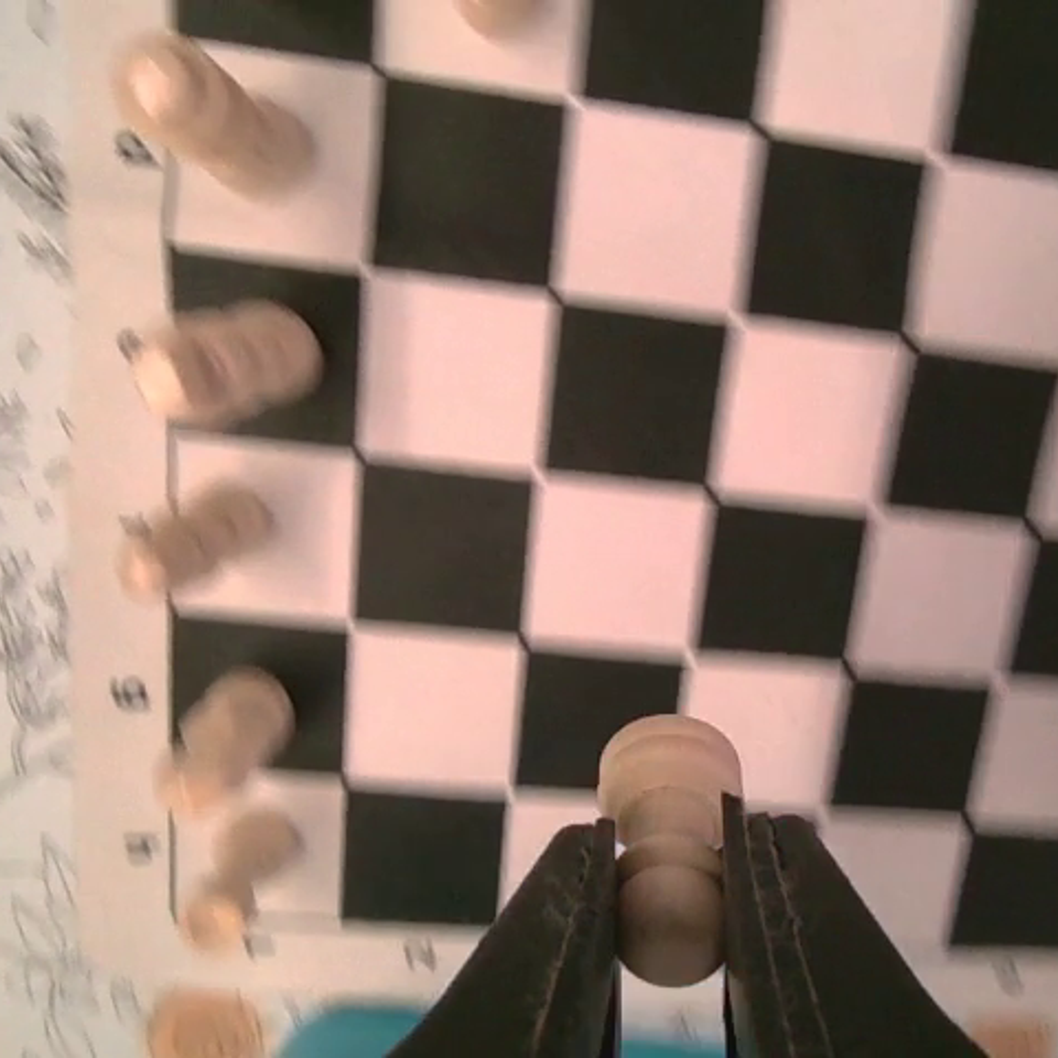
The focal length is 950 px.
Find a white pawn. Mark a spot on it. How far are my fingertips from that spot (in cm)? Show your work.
Where the fingertips would meet: at (686, 874), depth ~ 9.5 cm
White pawn: at (192, 111), depth ~ 13.6 cm
Forward = object depth - fingertip depth = 13.6 - 9.5 = 4.1 cm
Right of the fingertips ~ -7.1 cm
Down from the fingertips ~ -9.6 cm
Distance = sqrt(forward**2 + right**2 + down**2) = sqrt(4.1**2 + (-7.1)**2 + (-9.6)**2) = 12.6 cm
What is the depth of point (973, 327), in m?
0.200
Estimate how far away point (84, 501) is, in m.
0.191
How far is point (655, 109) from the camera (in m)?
0.184
